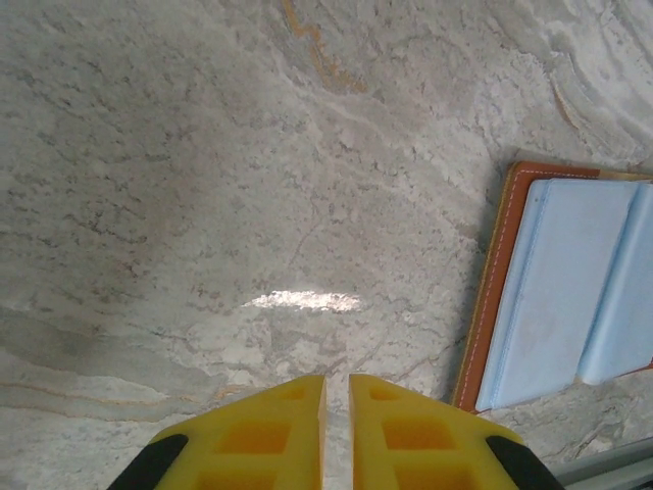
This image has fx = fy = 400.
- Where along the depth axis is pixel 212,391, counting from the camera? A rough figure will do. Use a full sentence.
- As far as I can tell, pixel 212,391 is 12 centimeters from the camera.
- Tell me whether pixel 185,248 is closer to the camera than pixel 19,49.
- no
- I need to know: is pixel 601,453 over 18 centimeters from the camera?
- yes
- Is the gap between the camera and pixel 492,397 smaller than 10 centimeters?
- no
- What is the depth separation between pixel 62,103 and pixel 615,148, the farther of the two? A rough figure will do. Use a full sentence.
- Depth-wise, pixel 615,148 exceeds pixel 62,103 by 8 centimeters.
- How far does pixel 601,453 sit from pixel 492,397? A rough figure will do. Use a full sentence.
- The distance of pixel 492,397 from pixel 601,453 is about 17 centimeters.
